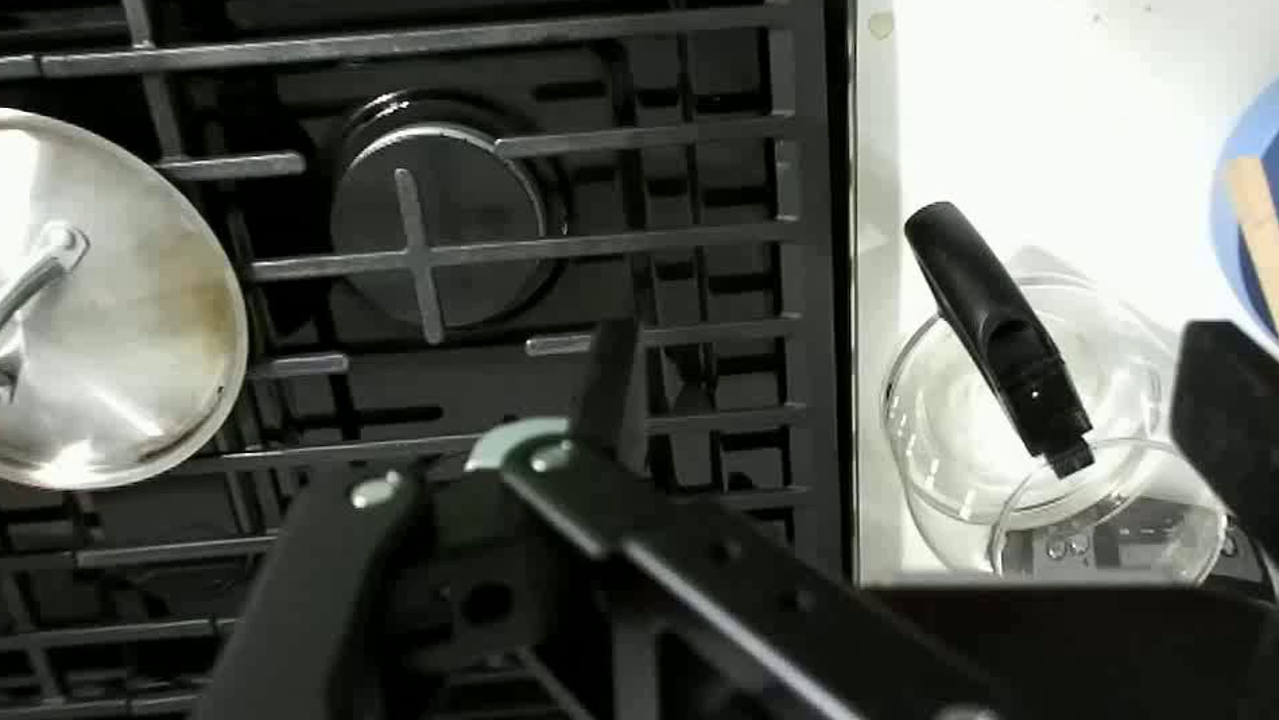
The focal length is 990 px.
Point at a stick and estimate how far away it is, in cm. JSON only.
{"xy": [1272, 267], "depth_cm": 45.7}
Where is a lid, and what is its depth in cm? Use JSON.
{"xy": [128, 301], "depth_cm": 46.0}
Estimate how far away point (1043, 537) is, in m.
0.545
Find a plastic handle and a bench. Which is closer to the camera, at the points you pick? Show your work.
Plastic handle: at (995, 328), depth ≈ 39.7 cm
Bench: at (1003, 72), depth ≈ 47.6 cm
Depths: 39.7 < 47.6
Closer: plastic handle
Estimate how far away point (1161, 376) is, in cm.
51.8
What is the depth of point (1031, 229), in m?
0.503
